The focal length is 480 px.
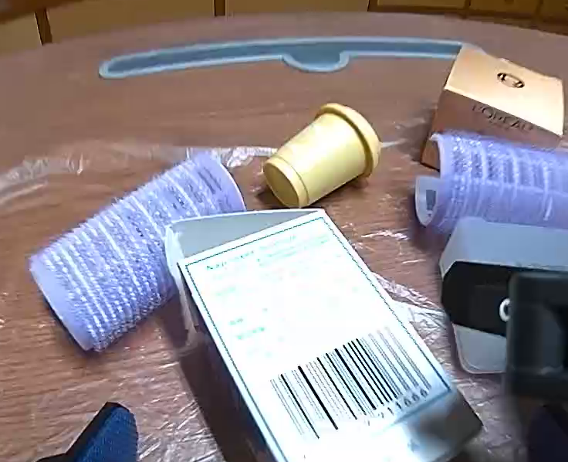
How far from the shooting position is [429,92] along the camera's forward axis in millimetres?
271

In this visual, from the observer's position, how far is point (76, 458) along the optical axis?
0.084 meters

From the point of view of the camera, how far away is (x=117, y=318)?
13.7cm

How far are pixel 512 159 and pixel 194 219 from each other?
0.121m

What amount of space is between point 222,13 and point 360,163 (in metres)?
1.497

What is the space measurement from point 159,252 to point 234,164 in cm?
8.4

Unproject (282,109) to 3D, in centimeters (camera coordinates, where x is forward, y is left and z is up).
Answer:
(24.7, 0.2, 6.5)

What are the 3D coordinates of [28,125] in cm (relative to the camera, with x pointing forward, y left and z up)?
(23.6, 14.4, 6.2)

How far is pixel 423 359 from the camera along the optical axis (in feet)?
0.344

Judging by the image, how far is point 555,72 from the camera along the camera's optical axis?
32.1cm

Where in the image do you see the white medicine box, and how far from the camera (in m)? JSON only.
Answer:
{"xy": [324, 350], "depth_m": 0.106}

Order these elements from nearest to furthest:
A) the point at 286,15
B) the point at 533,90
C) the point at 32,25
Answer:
the point at 533,90
the point at 286,15
the point at 32,25

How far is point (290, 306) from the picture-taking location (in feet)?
0.373

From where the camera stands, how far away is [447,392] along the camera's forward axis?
9.9 cm

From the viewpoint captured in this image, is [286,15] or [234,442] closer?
[234,442]

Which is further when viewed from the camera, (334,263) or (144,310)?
(144,310)

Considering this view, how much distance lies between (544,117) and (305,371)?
159mm

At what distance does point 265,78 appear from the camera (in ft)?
0.880
